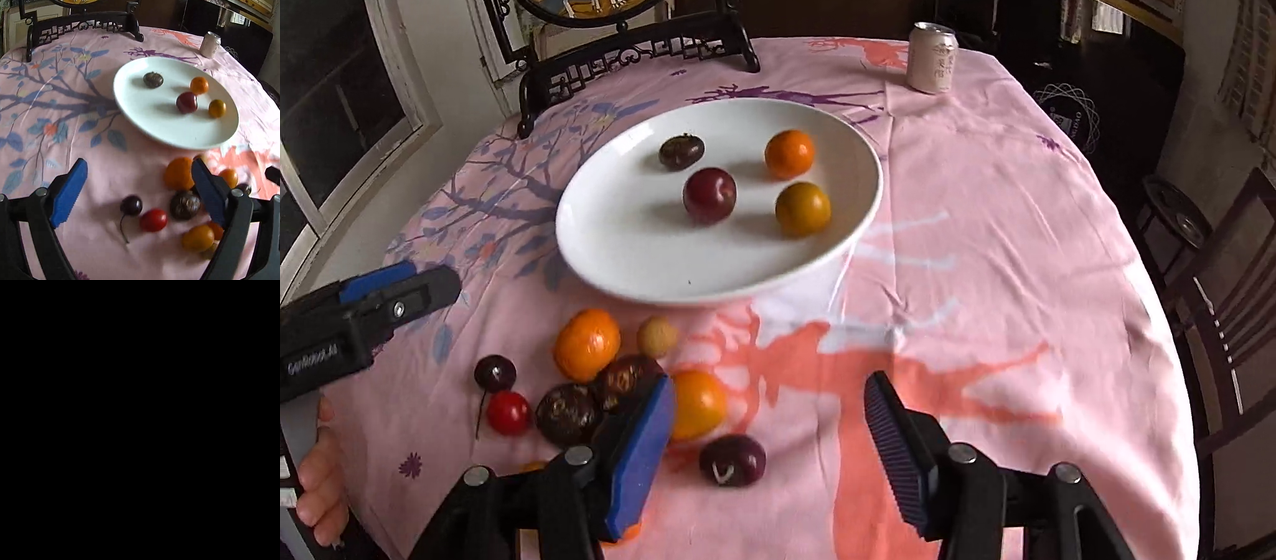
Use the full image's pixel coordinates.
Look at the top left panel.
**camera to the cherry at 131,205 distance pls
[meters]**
I'd estimate 0.157 meters.

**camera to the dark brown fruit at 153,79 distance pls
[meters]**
I'd estimate 0.314 meters.

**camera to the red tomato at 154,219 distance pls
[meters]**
I'd estimate 0.150 meters.

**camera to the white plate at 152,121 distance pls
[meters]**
I'd estimate 0.268 meters.

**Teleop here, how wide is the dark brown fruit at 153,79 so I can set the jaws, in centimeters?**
Looks like 4.0 centimeters.

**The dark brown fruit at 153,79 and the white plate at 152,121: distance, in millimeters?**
approx 93 millimeters

